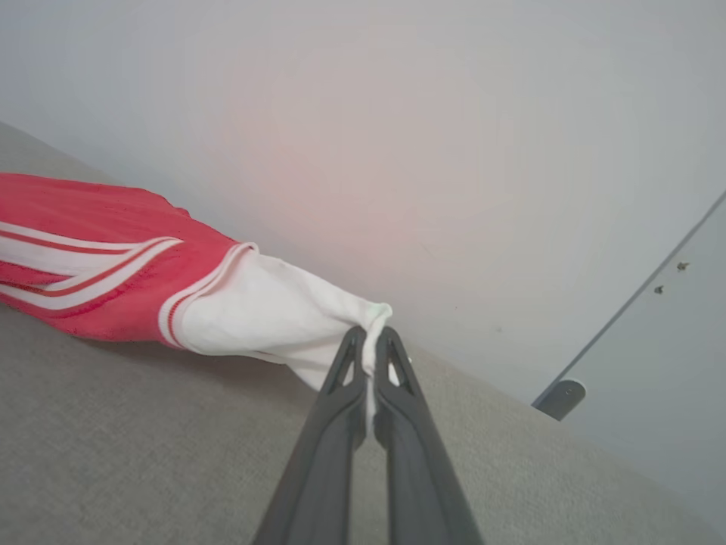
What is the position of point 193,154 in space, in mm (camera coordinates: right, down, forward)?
(-246, -171, 548)

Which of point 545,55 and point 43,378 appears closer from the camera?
point 43,378

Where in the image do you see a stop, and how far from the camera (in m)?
(560, 396), 0.506 m

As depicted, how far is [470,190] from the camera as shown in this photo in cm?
42.8

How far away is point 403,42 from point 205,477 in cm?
41.0

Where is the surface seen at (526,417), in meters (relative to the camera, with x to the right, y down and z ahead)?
(0.150, 0.133, 0.340)

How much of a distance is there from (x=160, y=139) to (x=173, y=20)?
0.545 feet

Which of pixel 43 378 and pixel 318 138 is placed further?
pixel 318 138

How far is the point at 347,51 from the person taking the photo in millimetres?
404

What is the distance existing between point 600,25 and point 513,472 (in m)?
0.381

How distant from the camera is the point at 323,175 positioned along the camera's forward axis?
0.489 m

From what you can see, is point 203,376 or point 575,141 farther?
point 575,141

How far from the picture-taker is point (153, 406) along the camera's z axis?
0.229 metres

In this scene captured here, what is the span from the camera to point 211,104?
49.9cm

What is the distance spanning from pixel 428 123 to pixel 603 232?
22.1 cm

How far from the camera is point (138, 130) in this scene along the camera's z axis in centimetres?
56.4

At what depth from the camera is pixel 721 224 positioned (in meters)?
0.350

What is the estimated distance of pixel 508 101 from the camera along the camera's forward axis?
370 millimetres
